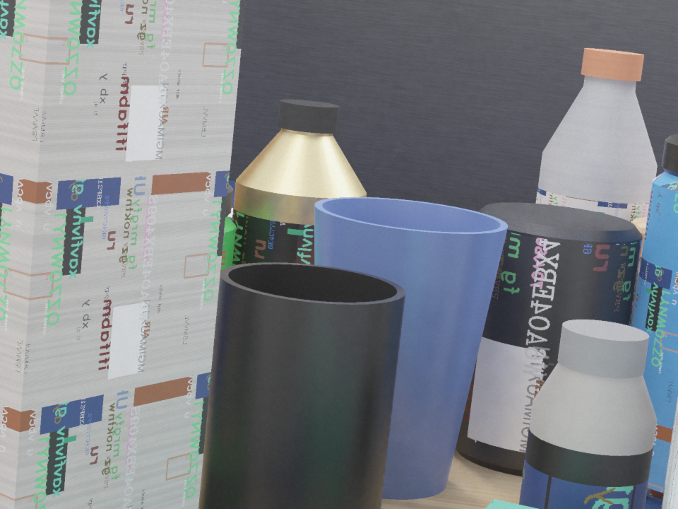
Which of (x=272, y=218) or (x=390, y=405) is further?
(x=272, y=218)

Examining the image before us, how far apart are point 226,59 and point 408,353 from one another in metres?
0.229

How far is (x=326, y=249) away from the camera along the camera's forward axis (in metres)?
0.627

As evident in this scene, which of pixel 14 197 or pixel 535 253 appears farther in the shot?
pixel 535 253

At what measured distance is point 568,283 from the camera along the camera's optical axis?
66.3 cm

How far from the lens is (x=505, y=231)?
0.633 metres

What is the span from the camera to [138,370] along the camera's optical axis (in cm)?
41.3

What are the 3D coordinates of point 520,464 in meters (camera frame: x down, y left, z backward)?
(0.090, -0.078, -0.679)

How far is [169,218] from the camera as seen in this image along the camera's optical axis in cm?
41.1

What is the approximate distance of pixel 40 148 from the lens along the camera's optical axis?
37.1 cm

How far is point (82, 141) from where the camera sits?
0.381m

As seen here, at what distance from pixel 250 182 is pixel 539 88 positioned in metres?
0.634

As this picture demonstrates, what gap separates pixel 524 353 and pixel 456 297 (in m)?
0.068

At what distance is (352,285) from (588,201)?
0.226 metres

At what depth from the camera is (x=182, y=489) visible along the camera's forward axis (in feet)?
1.433

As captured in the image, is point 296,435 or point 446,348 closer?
point 296,435

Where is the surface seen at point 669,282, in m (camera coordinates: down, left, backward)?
(0.012, -0.137, -0.654)

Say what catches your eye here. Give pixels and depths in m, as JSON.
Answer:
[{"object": "mug", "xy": [300, 388], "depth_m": 0.538}]
